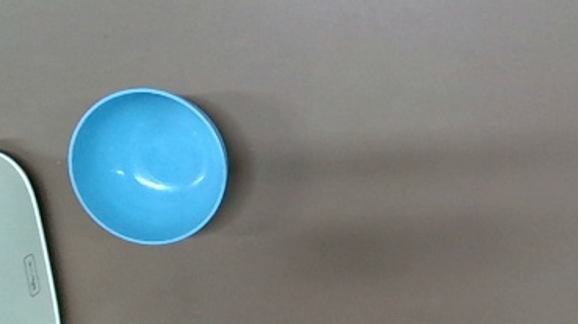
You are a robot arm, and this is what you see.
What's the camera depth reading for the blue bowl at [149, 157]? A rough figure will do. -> 55 centimeters
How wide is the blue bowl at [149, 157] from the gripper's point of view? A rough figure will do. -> 13 centimeters
